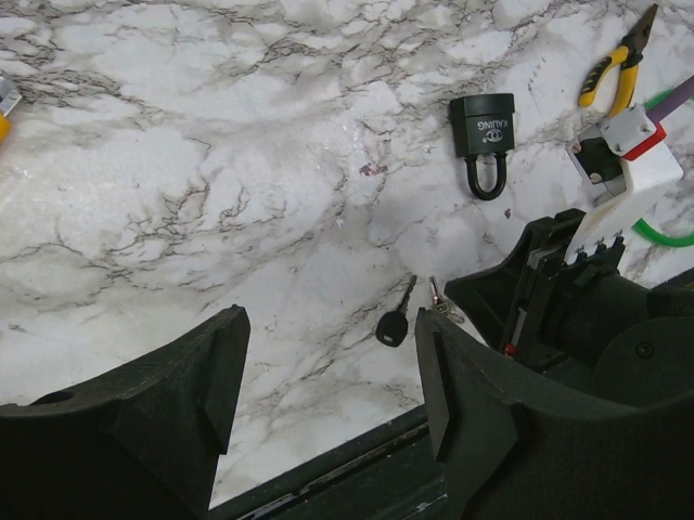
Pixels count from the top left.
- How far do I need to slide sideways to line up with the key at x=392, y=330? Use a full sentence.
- Lining my fingers up with the key at x=392, y=330 takes a sideways move of 41 mm right.
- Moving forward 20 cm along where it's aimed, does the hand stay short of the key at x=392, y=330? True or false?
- false
